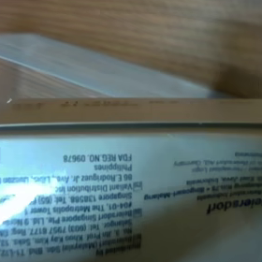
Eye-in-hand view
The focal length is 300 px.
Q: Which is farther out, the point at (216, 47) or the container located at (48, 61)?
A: the container located at (48, 61)
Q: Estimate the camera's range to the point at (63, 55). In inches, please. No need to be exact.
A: 12in
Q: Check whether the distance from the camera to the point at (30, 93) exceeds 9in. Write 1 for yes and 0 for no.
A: 1
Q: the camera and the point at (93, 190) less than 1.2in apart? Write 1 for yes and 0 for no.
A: 0
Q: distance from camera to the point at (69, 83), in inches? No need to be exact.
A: 12in
